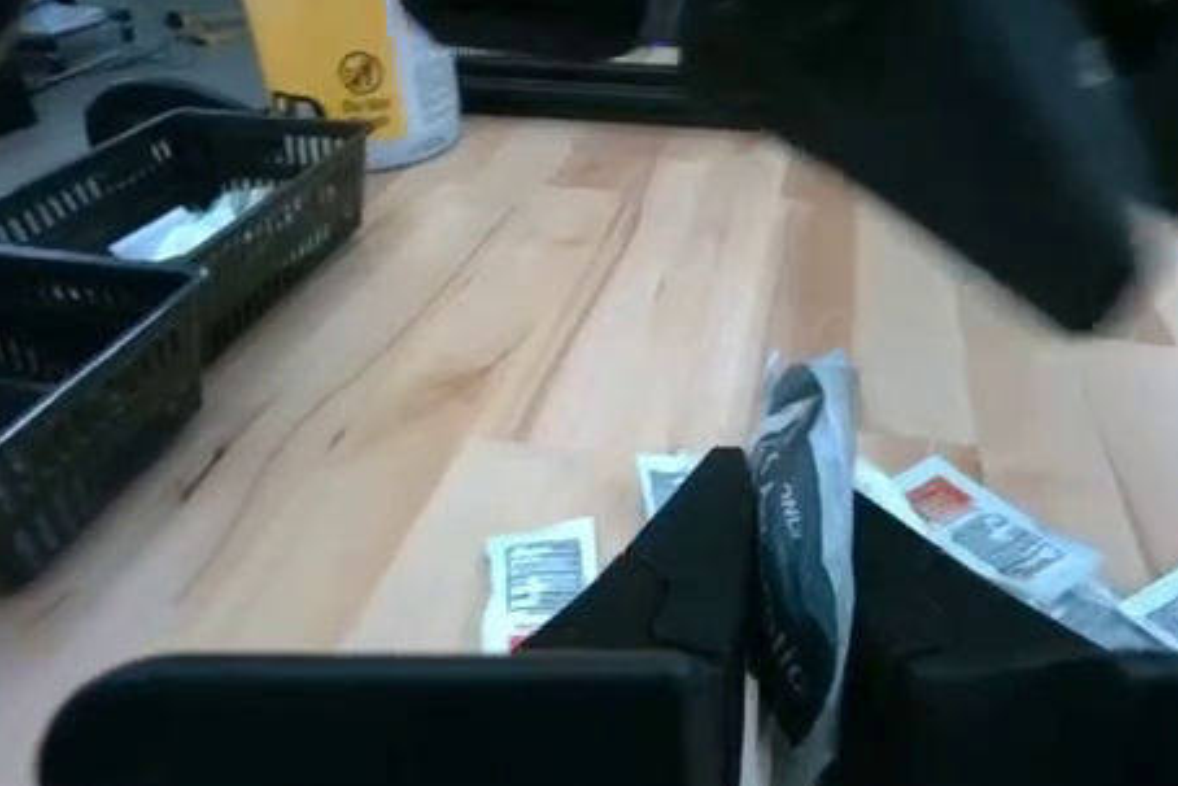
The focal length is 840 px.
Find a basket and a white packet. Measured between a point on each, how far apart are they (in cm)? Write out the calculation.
Basket: at (22, 348), depth ≈ 31.1 cm
White packet: at (1036, 561), depth ≈ 24.3 cm
Offset in the image plane ≈ 35.5 cm
Depth offset = 31.1 − 24.3 = 6.8 cm
Total distance = √(offset in the image plane² + depth offset²) = √(35.5² + 6.8²) = 36.1 cm
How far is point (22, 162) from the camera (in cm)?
271.1
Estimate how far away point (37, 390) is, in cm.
31.3
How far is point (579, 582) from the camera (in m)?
0.239
